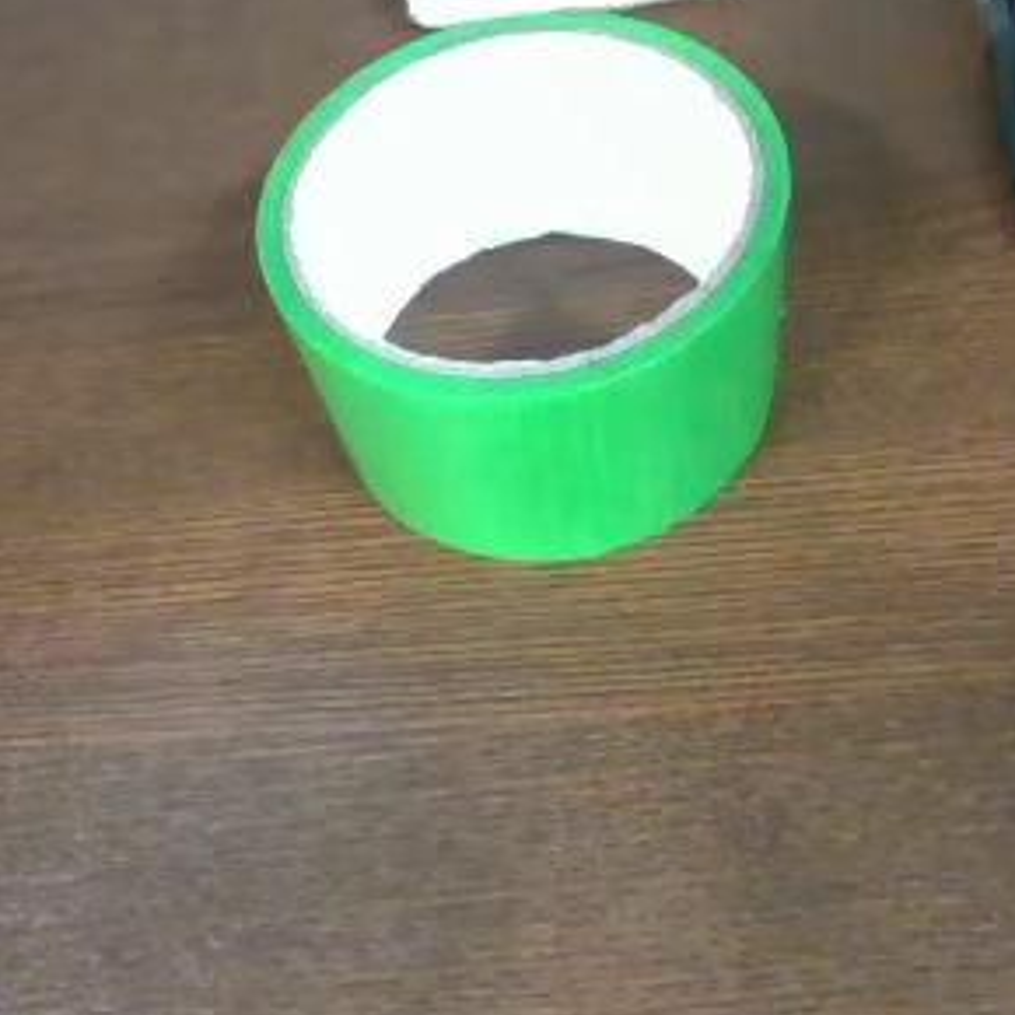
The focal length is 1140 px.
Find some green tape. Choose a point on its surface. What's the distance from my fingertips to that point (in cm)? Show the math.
Where the fingertips would meet: pixel (541, 1010), depth ≈ 9.5 cm
Green tape: pixel (554, 460), depth ≈ 18.3 cm
Ahead = object depth - fingertip depth = 18.3 - 9.5 = 8.8 cm
Right of the fingertips ≈ 0.1 cm
Down from the fingertips ≈ -5.8 cm
Straight-line distance = √(ahead² + right² + down²) = √(8.8² + 0.1² + (-5.8)²) = 10.5 cm
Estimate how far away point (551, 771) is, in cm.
19.3
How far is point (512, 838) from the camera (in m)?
0.19
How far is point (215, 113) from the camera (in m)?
0.28
